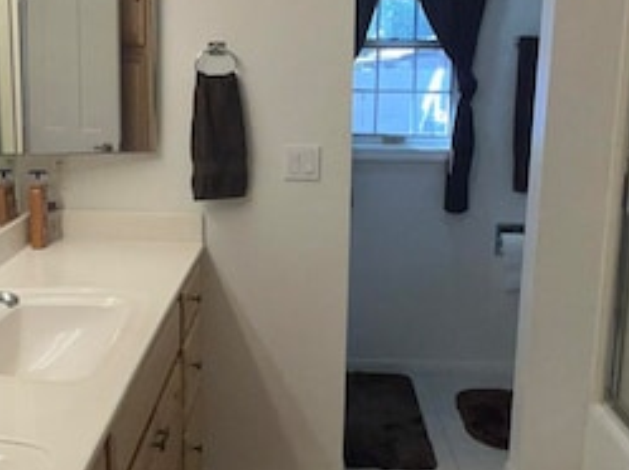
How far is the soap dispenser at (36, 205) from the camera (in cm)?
235.9
